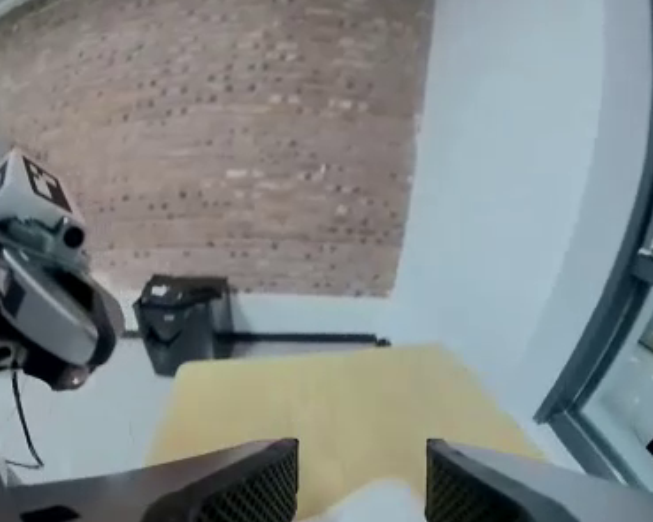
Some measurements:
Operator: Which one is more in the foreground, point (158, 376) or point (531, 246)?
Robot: point (531, 246)
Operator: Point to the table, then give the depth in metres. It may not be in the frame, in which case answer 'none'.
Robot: (303, 386), 0.46 m
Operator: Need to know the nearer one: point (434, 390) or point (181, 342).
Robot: point (434, 390)
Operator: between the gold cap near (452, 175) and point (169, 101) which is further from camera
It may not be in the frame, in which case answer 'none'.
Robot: none
